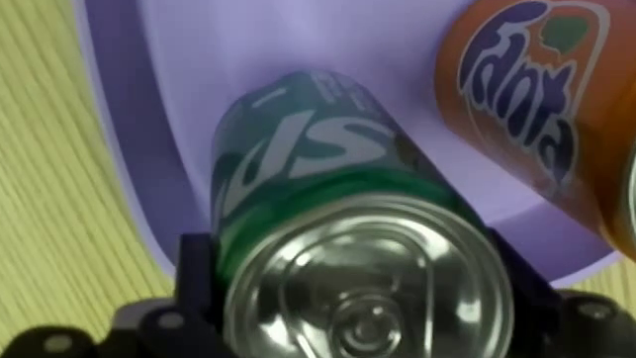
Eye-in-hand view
The Fanta can near (624,114) — depth? Tell me briefly. -> Roughly 154 mm.
Is the surface at (194,347) set back farther from the camera than the Sprite can near (357,252)? (Y/N) -> N
Distance, the Fanta can near (624,114) to the Sprite can near (357,252)? Tell me briefly. -> roughly 60 mm
Which one is closer to the lens, the surface at (161,77) or the surface at (453,229), in this image? Answer in a sentence. -> The surface at (453,229) is nearer.
Check the photo: how much farther is the surface at (461,160) than the surface at (350,193)? Answer in a sentence. -> It's 119 mm deeper.
